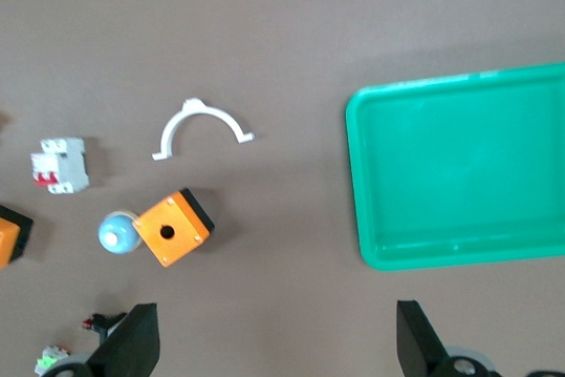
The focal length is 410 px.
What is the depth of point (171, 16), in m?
0.577
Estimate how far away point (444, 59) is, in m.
0.558
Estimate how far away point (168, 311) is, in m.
0.654
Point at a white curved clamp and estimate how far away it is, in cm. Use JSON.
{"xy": [193, 106], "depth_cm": 58.3}
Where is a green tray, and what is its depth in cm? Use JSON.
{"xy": [475, 167], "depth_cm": 57.7}
